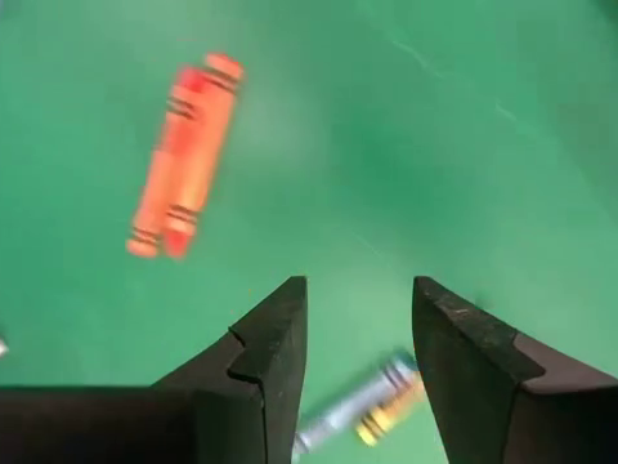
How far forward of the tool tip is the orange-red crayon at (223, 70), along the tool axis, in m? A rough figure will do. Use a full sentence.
The approach-axis offset between the TCP and the orange-red crayon at (223, 70) is 0.09 metres.
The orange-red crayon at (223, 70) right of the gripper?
No.
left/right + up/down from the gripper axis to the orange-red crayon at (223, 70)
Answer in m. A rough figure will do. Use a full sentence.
The in-plane displacement from the gripper axis to the orange-red crayon at (223, 70) amounts to 0.06 metres to the left and 0.06 metres up.
